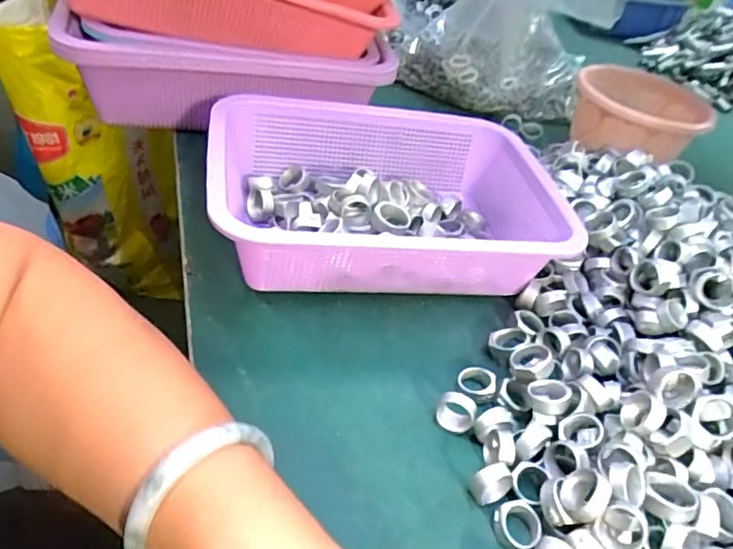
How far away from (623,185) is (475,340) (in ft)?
0.715

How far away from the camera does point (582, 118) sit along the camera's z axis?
65.9cm

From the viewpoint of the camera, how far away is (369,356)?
384 millimetres

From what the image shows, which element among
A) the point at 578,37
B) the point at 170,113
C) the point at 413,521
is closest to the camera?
the point at 413,521

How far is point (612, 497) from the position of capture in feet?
0.964

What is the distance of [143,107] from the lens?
508mm

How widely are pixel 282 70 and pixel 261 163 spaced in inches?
3.36

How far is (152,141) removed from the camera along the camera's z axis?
114.9 centimetres

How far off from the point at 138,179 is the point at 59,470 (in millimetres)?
1068

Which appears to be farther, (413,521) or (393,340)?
(393,340)

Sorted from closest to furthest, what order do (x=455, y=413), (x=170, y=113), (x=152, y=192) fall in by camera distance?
(x=455, y=413)
(x=170, y=113)
(x=152, y=192)

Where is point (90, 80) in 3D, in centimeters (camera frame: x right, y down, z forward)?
(-23.1, -16.3, 48.5)

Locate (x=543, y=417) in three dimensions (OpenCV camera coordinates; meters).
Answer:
(0.108, 0.087, 0.353)

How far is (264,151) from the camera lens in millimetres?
498

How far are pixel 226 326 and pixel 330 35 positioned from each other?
295 millimetres

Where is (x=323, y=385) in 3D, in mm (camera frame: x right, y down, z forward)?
(-27, 69, 361)

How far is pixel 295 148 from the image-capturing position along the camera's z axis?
0.505 m

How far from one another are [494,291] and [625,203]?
15.1cm

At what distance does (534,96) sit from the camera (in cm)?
71.3

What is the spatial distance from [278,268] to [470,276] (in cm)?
14.1

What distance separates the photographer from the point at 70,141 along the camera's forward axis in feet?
3.415

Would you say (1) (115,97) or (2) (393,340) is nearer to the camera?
(2) (393,340)

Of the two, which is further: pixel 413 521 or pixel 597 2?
pixel 597 2
